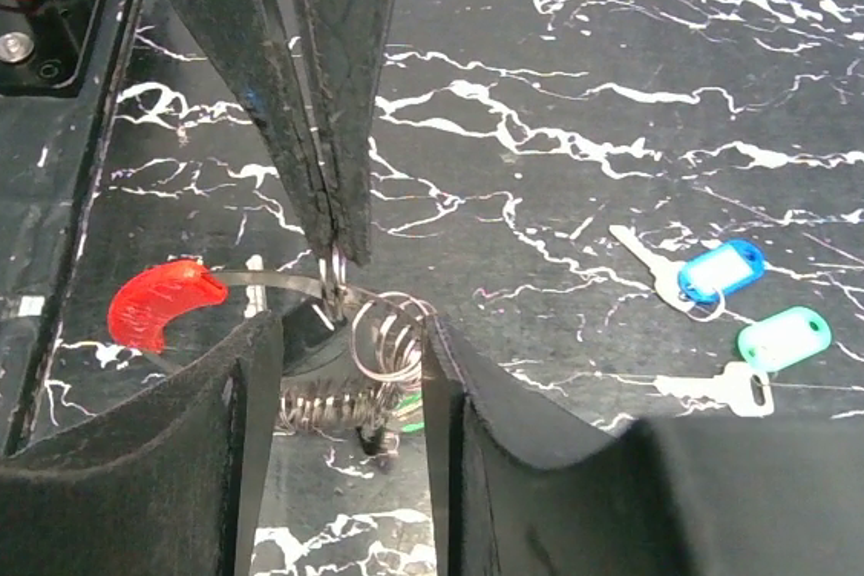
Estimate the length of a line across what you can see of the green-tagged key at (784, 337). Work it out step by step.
Physical span ≈ 2.3 cm
Opposite edges: (775, 316), (795, 364)
Apparent span = √((795 - 775)² + (364 - 316)²) = 52 px
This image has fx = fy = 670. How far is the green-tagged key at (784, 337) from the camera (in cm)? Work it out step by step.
Depth = focal length · physical span / apparent span = 670 · 2.3 / 52 = 29.6 cm
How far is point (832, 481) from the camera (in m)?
0.032
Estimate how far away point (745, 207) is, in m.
0.340
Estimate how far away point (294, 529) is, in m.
0.259
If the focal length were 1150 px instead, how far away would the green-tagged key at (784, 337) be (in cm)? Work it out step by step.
Depth = focal length · physical span / apparent span = 1150 · 2.3 / 52 = 50.9 cm
